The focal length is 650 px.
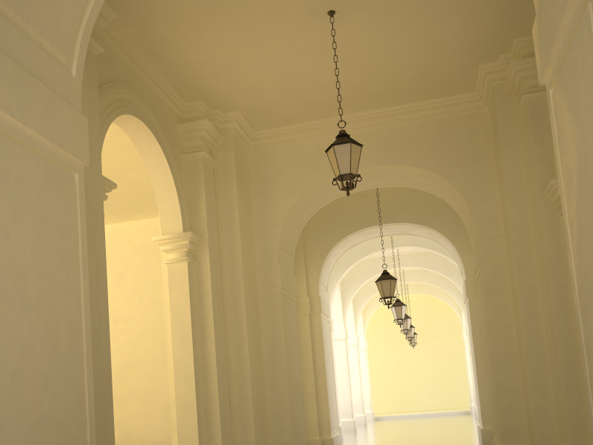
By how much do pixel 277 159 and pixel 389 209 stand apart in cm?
485

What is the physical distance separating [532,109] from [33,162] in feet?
25.6

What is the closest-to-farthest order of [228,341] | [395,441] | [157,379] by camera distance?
[228,341] < [157,379] < [395,441]

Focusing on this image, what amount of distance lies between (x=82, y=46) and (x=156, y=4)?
331 centimetres

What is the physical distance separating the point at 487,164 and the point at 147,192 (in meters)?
8.07

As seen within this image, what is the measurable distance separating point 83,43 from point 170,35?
3.91 metres

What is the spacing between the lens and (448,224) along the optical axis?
1638 cm

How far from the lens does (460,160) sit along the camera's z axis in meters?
12.1

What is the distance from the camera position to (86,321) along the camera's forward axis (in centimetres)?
510

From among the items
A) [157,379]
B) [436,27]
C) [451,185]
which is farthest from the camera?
[157,379]

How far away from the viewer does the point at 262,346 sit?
12028 millimetres

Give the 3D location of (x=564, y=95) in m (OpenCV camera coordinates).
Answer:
(1.66, -0.77, 4.31)

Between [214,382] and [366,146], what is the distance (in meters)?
5.25

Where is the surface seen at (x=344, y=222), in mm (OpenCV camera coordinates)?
(1221, 19, 16940)

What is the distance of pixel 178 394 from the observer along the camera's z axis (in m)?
9.97

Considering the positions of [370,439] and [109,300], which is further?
[370,439]

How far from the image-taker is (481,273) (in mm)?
11548

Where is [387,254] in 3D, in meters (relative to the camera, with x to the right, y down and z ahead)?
(3.45, 1.24, 25.20)

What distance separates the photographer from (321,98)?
11765 millimetres

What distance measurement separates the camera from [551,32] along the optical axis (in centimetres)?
437

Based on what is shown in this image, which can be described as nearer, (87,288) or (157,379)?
(87,288)

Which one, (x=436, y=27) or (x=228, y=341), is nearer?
(x=436, y=27)

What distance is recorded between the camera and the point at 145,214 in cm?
1772
